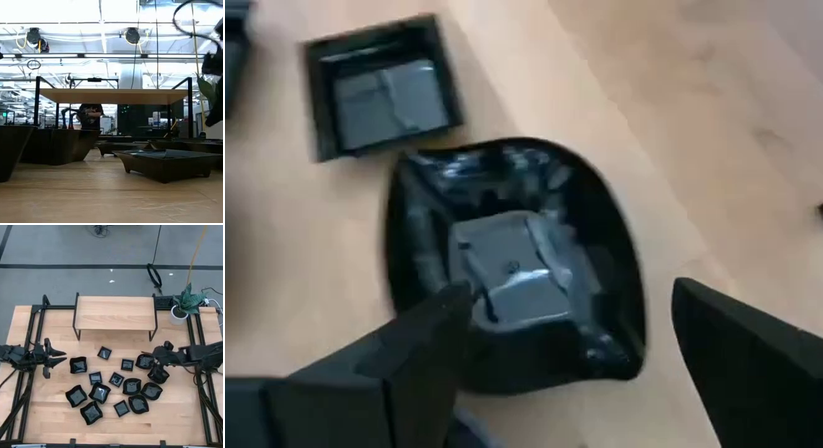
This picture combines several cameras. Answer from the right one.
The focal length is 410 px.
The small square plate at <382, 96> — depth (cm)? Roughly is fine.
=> 19
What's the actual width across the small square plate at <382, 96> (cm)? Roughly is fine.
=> 6
